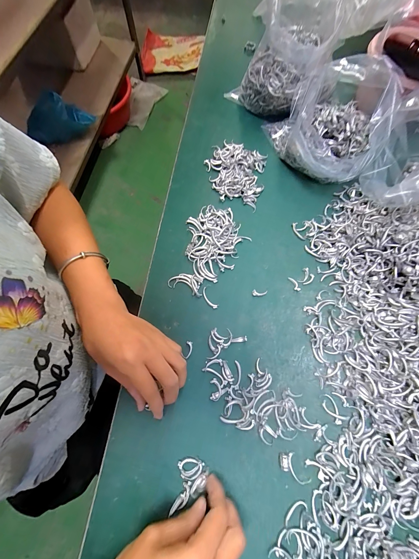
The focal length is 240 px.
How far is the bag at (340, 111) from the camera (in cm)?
35.7
